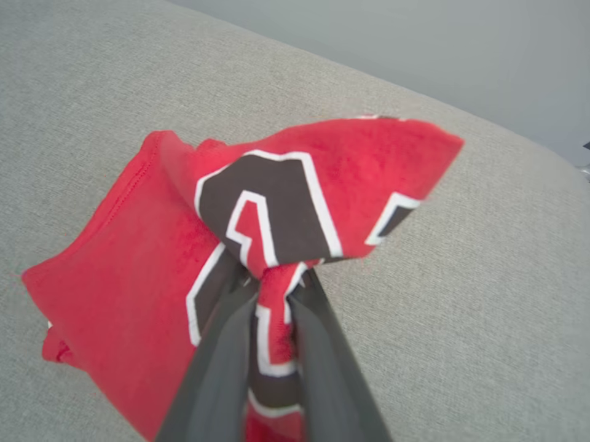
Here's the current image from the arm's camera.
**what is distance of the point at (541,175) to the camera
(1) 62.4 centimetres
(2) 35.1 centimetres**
(2) 35.1 centimetres

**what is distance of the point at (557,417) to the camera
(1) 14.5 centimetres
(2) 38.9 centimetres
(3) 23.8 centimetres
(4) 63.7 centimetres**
(3) 23.8 centimetres

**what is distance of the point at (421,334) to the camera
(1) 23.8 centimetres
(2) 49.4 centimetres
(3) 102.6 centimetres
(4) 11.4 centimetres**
(1) 23.8 centimetres

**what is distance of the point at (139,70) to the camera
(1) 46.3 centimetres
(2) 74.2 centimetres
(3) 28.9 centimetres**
(3) 28.9 centimetres

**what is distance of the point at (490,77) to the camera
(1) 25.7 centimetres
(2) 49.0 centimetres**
(2) 49.0 centimetres

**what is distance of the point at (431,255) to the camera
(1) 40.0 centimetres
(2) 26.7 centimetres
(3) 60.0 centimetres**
(2) 26.7 centimetres

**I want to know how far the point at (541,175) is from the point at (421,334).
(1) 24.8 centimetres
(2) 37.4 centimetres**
(1) 24.8 centimetres

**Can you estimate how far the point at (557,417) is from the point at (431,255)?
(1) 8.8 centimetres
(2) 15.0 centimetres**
(2) 15.0 centimetres

